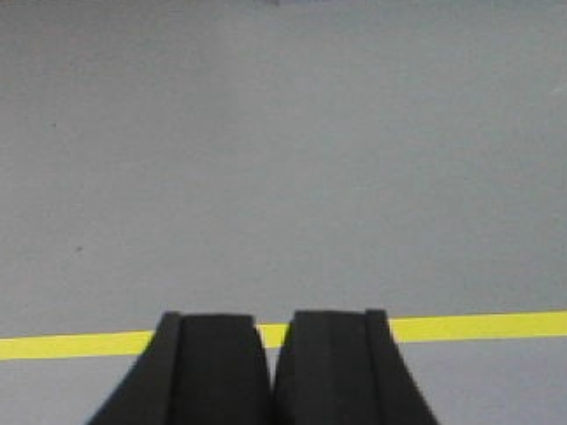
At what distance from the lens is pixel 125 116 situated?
6.901ft

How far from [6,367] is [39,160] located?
26.35 inches

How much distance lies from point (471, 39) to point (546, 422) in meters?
1.257

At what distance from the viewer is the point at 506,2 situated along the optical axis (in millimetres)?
2389

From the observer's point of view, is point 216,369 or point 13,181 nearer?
point 216,369

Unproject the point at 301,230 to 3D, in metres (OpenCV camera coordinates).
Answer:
(0.032, 0.034, 1.629)

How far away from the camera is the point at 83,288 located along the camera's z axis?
1565mm

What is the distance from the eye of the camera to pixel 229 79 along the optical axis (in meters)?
2.203

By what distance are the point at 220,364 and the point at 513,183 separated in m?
1.620

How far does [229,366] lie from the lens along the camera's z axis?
0.116 meters

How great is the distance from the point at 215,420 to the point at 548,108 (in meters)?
1.896

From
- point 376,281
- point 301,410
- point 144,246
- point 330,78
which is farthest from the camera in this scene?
point 330,78

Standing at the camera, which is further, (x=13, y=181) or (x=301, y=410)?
(x=13, y=181)

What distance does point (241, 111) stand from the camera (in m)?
2.048

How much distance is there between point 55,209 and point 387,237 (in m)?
0.695

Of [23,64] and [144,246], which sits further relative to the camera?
[23,64]

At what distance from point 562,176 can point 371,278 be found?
463 millimetres

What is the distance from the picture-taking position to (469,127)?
186.8cm

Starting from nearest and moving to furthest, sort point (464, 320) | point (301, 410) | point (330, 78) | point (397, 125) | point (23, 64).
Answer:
point (301, 410)
point (464, 320)
point (397, 125)
point (330, 78)
point (23, 64)

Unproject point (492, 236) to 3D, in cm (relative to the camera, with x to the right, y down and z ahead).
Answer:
(36.9, 4.1, 155.1)

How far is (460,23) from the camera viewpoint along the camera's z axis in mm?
2313

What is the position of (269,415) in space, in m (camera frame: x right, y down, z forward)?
(-0.002, 0.025, 0.110)

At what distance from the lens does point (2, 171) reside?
6.401 ft
